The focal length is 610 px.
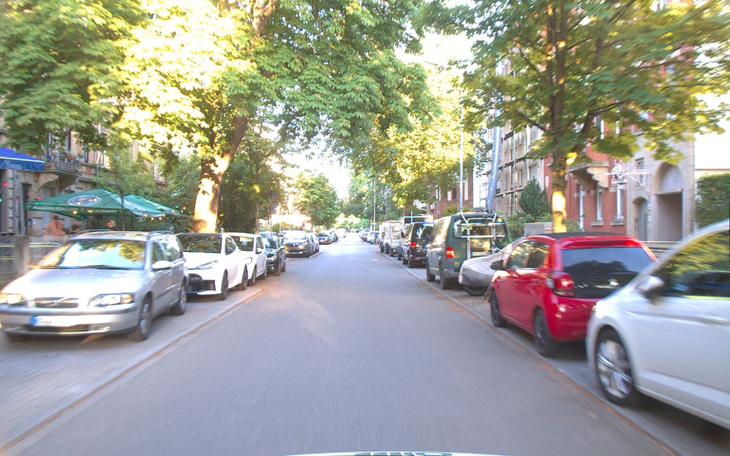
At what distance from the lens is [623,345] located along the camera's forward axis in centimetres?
548

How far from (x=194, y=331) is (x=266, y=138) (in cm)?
2429

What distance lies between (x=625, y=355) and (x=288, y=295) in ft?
34.4

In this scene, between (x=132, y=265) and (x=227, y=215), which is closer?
(x=132, y=265)

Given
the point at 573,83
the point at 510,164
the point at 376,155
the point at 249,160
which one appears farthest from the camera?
the point at 510,164

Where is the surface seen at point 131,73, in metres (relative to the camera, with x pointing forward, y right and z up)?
(14.37, -5.61, 3.36)

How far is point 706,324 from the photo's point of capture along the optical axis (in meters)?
4.29

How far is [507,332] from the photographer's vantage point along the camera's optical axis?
30.5 feet

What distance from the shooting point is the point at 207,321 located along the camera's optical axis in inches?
408

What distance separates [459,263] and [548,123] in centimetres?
441

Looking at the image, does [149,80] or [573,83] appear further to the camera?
[149,80]

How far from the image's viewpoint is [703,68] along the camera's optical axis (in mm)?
10818

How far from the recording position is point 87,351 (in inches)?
300

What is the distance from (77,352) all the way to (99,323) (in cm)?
42

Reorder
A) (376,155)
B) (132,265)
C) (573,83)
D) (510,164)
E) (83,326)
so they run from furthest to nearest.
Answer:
(510,164) → (376,155) → (573,83) → (132,265) → (83,326)

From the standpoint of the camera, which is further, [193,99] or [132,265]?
[193,99]

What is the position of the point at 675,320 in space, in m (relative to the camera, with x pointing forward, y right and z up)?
(4.62, 2.29, -0.69)

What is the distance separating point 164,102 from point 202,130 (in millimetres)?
5376

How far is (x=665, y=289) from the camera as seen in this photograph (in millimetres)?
4806

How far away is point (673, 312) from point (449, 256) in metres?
11.5

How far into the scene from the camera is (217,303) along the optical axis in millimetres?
13052

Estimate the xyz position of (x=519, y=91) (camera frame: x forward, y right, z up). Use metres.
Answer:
(14.92, 3.60, 3.09)

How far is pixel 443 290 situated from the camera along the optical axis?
15937mm
